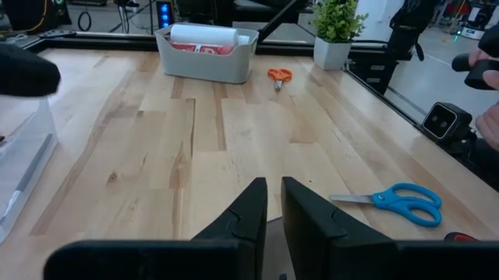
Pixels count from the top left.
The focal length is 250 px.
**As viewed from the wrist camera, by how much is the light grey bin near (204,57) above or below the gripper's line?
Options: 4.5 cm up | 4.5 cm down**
4.5 cm up

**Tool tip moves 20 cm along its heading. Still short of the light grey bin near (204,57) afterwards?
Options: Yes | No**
Yes

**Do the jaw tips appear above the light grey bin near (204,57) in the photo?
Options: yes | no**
no

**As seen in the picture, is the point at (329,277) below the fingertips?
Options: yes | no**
yes

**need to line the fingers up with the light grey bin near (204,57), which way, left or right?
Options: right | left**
left

